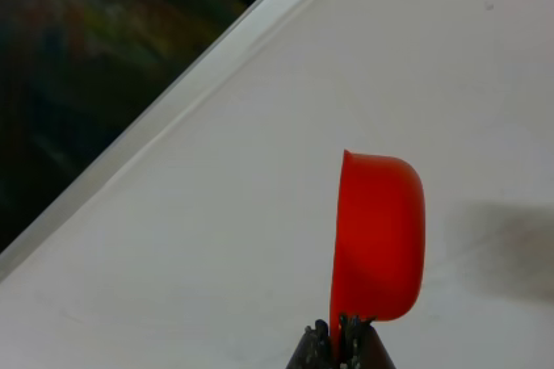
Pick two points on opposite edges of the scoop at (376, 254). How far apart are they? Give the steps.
Real size ~ 2.3 cm
Edge pixels: (335, 252), (423, 258)
Size in pixels = sqrt((423 - 335)**2 + (258 - 252)**2) = 88 px
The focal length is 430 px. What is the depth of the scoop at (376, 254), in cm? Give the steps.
Distance = focal length * real size / size in pixels = 430 * 2.3 / 88 = 11.2 cm
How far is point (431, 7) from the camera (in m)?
0.25
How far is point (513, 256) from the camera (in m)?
0.31
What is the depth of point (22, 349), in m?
0.47
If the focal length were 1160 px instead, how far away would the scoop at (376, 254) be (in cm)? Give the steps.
Distance = focal length * real size / size in pixels = 1160 * 2.3 / 88 = 30.3 cm
